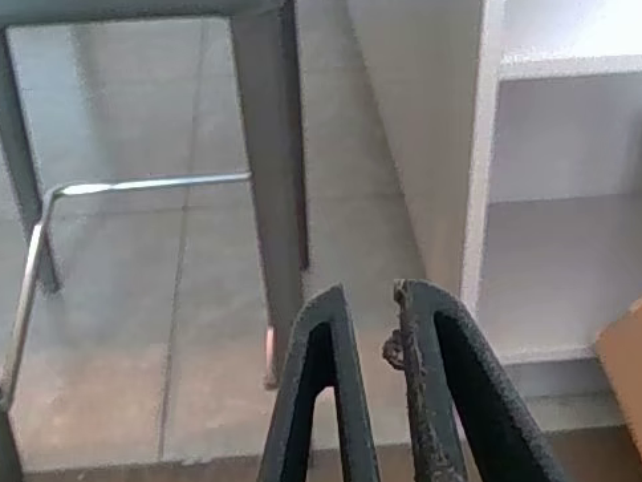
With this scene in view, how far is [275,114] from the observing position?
2.569 feet

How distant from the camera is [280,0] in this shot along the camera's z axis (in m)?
0.737

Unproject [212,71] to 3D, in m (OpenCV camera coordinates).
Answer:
(-0.248, -0.386, 2.039)

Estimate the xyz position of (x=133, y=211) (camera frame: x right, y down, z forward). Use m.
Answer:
(-0.327, -0.048, 1.518)

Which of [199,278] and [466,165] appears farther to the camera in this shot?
[199,278]

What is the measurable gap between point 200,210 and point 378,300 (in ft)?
1.320

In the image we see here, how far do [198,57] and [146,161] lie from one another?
52.5 centimetres

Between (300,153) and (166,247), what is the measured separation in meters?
0.329

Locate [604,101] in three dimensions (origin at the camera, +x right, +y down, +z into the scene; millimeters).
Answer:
(385, -186, 1188)

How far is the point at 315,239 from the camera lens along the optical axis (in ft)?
4.663

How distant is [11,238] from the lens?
1455mm

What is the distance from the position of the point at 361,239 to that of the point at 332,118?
0.466 metres

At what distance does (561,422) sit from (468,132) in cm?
41.3

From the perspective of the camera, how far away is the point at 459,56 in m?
0.877

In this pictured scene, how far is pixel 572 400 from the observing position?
1073mm

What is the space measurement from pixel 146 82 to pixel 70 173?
42.4 centimetres

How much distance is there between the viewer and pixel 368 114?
182.6cm

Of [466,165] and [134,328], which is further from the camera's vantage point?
[134,328]

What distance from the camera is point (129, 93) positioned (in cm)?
194.2

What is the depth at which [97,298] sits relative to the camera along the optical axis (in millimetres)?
1306
